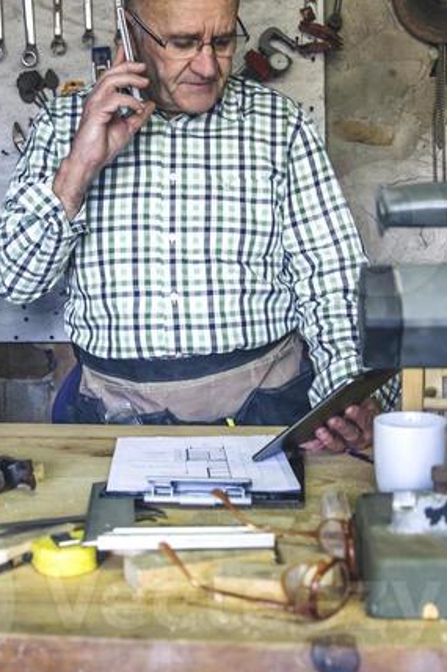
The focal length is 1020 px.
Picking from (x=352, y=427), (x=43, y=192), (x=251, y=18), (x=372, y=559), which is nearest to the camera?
(x=372, y=559)

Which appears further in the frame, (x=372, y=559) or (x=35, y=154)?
(x=35, y=154)

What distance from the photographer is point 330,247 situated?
2595mm

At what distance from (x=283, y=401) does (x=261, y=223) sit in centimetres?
46

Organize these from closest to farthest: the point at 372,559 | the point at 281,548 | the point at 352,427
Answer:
the point at 372,559 < the point at 281,548 < the point at 352,427

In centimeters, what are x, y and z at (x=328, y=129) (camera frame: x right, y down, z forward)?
(38, -74, 362)

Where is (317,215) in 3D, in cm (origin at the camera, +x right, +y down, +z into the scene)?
(24, -31, 263)

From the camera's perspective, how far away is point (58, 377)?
3.75 meters

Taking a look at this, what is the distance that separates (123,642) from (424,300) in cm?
52

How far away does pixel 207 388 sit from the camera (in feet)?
8.37

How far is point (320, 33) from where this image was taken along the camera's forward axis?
11.2 ft

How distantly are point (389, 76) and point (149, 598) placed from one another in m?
2.75

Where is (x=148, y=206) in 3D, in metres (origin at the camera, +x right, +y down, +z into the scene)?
(-0.20, -0.34, 2.63)

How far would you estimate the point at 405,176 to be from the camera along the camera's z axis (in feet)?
11.9

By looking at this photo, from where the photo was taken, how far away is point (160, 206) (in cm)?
264

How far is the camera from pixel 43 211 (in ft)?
7.95

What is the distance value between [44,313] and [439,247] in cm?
143

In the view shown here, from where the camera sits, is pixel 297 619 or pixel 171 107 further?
pixel 171 107

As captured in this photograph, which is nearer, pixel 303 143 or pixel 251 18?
pixel 303 143

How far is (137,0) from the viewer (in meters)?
2.60

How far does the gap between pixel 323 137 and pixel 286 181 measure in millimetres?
965

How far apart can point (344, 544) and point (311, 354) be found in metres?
1.25

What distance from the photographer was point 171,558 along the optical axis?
1.30 metres
